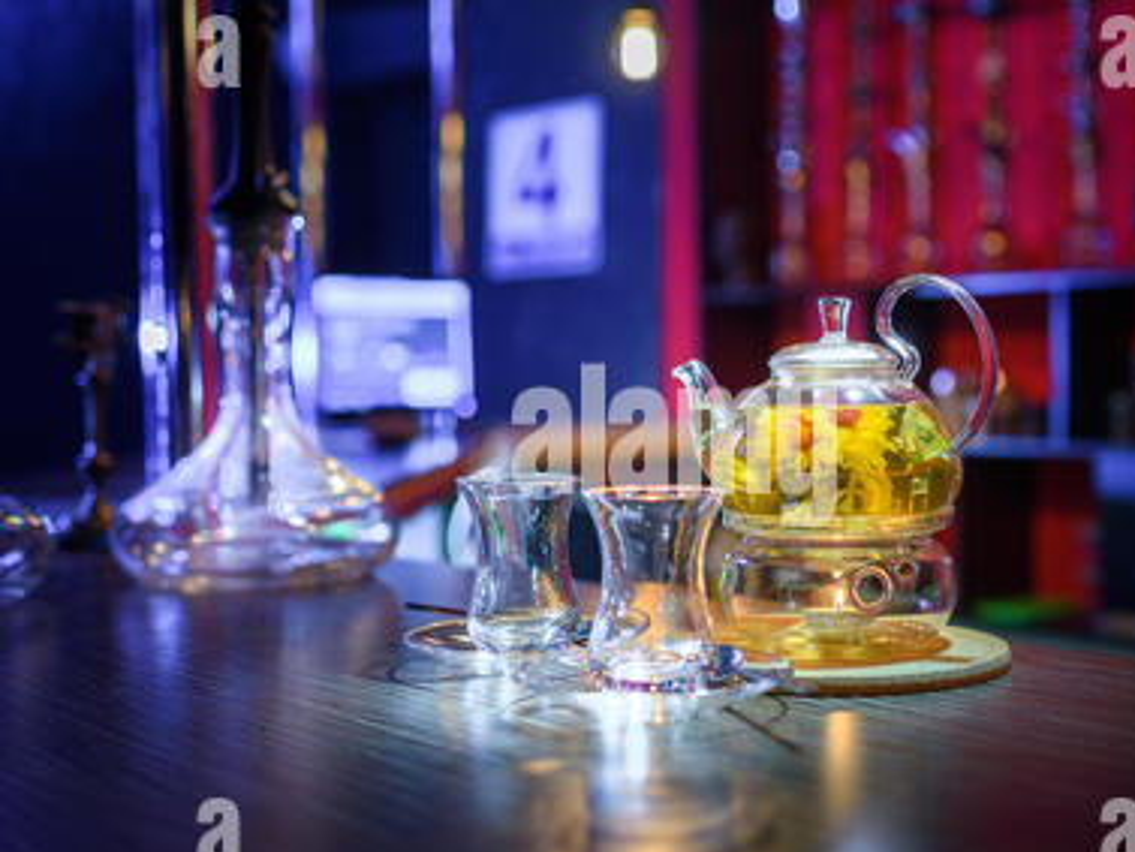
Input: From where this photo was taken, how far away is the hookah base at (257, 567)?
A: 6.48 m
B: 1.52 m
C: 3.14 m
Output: B
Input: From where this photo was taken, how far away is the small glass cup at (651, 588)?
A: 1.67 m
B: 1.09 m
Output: B
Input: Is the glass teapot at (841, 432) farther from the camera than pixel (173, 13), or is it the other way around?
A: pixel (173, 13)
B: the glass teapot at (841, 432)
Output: A
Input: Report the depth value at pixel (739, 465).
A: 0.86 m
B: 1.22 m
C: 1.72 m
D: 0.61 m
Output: B
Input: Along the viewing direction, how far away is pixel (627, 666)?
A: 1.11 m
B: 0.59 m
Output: A
